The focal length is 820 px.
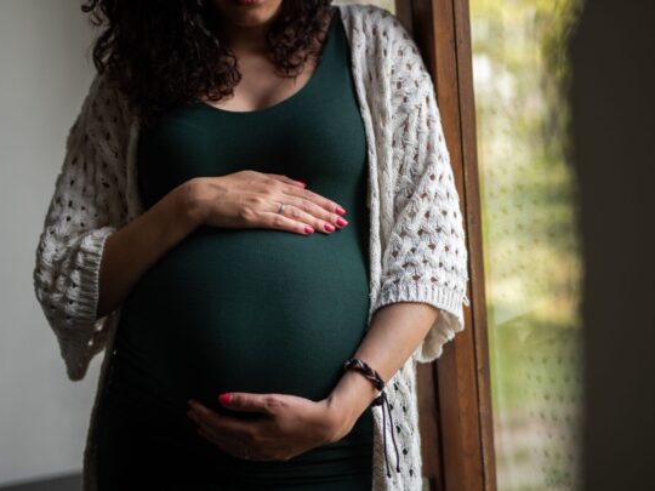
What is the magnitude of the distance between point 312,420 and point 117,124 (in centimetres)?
60

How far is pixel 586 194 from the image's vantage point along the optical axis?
118 cm

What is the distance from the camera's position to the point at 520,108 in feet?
4.36

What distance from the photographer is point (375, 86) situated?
1.21 metres

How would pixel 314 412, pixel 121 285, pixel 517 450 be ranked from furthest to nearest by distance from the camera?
pixel 517 450 → pixel 121 285 → pixel 314 412

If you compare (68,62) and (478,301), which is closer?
(478,301)

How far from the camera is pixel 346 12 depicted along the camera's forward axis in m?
1.29

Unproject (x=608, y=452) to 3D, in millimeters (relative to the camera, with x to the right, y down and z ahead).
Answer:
(402, 297, 1172)

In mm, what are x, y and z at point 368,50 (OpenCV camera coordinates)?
(61, -293, 1234)

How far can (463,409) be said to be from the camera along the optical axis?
56.1 inches

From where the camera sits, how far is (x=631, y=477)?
1.14 metres

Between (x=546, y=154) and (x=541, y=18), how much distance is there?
205mm

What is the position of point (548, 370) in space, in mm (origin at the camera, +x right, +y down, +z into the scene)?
(355, 201, 1316)

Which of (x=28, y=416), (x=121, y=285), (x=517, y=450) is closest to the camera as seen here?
(x=121, y=285)

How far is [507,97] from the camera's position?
53.7 inches

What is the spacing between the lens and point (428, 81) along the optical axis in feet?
4.05

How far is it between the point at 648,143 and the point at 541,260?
0.30m

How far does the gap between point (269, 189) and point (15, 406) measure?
160cm

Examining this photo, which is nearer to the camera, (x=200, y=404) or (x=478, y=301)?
(x=200, y=404)

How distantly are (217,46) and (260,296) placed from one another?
407mm

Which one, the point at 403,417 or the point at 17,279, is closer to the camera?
the point at 403,417

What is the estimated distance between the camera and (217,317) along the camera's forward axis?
42.7 inches

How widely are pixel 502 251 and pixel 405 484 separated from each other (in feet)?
1.54
